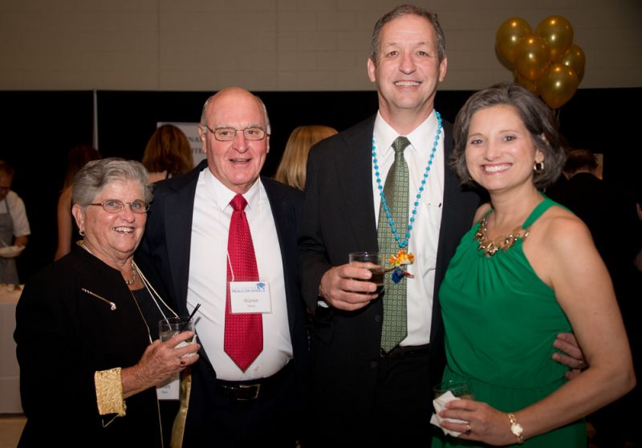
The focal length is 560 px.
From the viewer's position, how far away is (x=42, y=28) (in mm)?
7586

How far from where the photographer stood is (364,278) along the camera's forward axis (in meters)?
1.80

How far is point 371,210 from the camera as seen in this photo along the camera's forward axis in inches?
84.9

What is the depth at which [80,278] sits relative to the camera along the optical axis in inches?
82.7

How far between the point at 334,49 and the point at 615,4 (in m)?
3.65

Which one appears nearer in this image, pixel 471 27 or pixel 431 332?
pixel 431 332

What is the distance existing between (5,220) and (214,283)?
14.8ft

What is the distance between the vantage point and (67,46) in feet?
24.9

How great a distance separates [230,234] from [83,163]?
9.84 ft

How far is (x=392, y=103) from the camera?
218 centimetres

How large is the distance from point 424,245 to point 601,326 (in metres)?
0.72

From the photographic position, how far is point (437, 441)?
2.07m

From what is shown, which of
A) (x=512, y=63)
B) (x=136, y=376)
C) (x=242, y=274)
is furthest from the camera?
(x=512, y=63)

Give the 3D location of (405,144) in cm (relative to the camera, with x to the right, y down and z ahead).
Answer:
(34, -32, 222)

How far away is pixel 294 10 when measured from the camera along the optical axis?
741 cm

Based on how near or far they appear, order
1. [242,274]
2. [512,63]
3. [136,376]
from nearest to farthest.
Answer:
[136,376]
[242,274]
[512,63]

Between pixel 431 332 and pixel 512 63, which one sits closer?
pixel 431 332

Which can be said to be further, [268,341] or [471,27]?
[471,27]

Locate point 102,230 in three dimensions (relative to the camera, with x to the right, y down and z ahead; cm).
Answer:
(-87, 3, 223)

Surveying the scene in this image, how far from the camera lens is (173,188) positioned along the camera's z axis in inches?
101

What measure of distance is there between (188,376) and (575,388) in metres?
1.49

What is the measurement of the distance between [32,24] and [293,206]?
22.0ft

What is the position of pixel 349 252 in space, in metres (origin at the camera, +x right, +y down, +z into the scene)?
(0.11, 0.11, 2.16)
